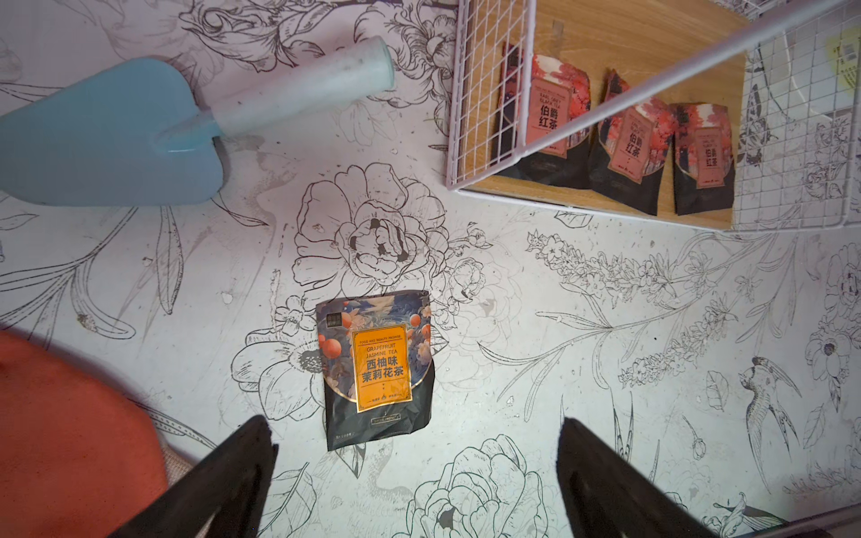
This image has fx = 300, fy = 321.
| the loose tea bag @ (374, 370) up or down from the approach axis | down |
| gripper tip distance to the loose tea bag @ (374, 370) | 109 mm |
